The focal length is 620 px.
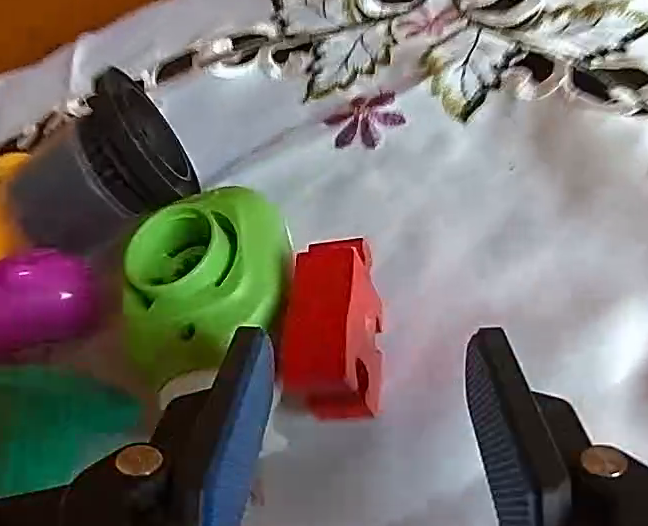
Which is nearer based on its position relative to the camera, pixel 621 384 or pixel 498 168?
pixel 621 384

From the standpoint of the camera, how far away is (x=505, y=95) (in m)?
0.200

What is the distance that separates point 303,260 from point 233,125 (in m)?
0.107

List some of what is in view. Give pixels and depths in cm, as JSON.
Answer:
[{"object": "grey cylinder", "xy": [110, 173], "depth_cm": 19.1}, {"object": "red block", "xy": [330, 333], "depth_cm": 13.8}, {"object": "magenta cup", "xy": [25, 298], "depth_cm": 17.8}]

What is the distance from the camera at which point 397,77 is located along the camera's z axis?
0.224 m

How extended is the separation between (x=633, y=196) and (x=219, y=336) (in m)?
0.119

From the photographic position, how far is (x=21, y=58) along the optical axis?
1.295 feet

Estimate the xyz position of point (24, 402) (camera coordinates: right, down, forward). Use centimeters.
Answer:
(-8.0, 3.9, 14.8)

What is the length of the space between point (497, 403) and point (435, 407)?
0.183 ft

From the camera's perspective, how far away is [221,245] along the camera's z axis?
15.4 cm

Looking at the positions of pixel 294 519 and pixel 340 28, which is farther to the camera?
pixel 340 28

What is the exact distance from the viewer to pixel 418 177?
0.195 m

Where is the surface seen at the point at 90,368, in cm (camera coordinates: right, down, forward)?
(-7.5, 3.5, 18.8)

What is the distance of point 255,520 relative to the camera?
0.147m

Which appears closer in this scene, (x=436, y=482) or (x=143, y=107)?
(x=436, y=482)

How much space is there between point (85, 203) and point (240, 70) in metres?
0.101

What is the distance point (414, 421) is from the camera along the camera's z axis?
15.0cm

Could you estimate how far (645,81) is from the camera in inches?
7.23
